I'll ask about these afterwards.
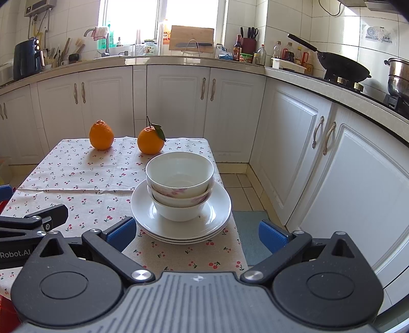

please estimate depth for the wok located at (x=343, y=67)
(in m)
It's 0.594 m away.
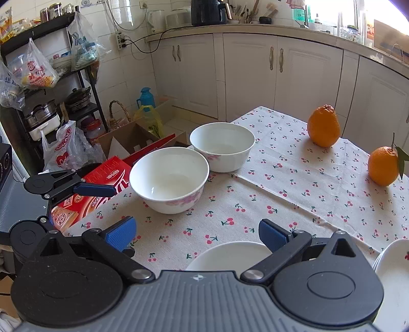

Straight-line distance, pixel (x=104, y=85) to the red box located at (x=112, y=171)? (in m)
~1.235 m
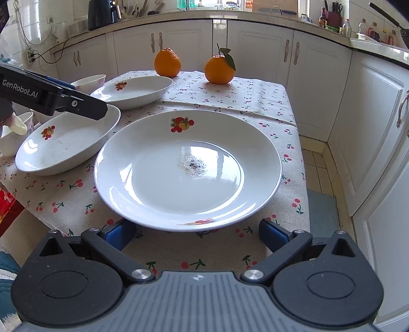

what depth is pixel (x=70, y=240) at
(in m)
Close to 0.077 m.
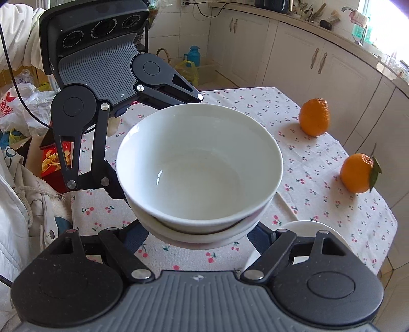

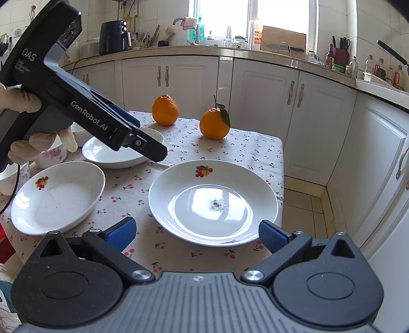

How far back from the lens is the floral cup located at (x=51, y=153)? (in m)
It's roughly 0.315 m from the lens.
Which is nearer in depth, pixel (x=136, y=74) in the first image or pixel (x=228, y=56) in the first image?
Pixel (x=136, y=74) in the first image is closer.
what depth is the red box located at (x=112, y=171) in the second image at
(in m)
Approximately 0.589 m.
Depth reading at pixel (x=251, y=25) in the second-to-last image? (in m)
Approximately 1.072 m.
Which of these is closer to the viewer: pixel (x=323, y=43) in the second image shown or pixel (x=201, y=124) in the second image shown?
I'd say pixel (x=323, y=43) in the second image shown.
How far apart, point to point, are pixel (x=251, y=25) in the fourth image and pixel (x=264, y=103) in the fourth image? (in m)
1.145 m
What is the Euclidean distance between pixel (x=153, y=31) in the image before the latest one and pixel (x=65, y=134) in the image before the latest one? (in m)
Approximately 1.794 m.
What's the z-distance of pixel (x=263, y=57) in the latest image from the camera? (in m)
0.841 m from the camera.
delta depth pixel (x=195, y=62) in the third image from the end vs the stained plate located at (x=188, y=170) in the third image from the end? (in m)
Close to 0.856 m.
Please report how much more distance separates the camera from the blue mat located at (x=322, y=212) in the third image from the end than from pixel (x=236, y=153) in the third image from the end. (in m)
Estimated 0.586 m.
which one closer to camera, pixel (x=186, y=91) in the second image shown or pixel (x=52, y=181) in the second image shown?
Closer: pixel (x=52, y=181) in the second image shown
